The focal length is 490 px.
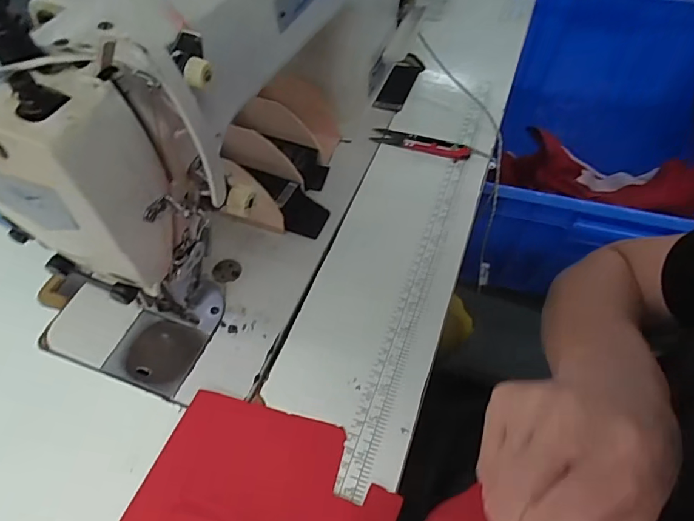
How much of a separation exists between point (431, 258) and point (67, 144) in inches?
11.66

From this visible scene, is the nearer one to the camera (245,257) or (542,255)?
(245,257)

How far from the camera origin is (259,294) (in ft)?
1.318

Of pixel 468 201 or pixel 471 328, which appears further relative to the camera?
pixel 471 328

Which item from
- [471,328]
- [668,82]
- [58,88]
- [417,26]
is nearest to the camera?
[58,88]

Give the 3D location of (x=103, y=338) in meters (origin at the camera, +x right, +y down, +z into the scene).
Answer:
(-0.192, 0.061, 0.382)

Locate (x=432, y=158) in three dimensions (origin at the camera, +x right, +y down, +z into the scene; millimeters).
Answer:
(88, -106, 501)

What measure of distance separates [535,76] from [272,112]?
0.690 m

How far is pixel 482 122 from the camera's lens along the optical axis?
53.8 cm

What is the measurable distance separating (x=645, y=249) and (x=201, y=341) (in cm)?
34.6

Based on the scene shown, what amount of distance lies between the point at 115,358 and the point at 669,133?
44.21 inches

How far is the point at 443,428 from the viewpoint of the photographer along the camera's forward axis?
0.503m

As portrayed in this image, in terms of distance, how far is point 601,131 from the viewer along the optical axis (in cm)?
101.3

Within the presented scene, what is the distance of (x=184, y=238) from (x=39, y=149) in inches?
4.74

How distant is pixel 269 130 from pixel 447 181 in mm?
182

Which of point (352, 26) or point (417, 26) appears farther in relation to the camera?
point (417, 26)

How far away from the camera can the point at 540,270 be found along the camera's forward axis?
25.95 inches

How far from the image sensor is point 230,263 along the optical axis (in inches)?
16.59

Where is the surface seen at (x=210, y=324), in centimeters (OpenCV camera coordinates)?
(-10.9, 5.1, 38.7)

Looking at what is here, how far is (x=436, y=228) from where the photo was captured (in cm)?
44.8

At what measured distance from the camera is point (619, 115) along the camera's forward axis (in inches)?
39.32

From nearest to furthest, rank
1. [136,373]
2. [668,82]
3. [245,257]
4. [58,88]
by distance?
[58,88], [136,373], [245,257], [668,82]

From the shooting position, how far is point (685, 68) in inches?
37.51
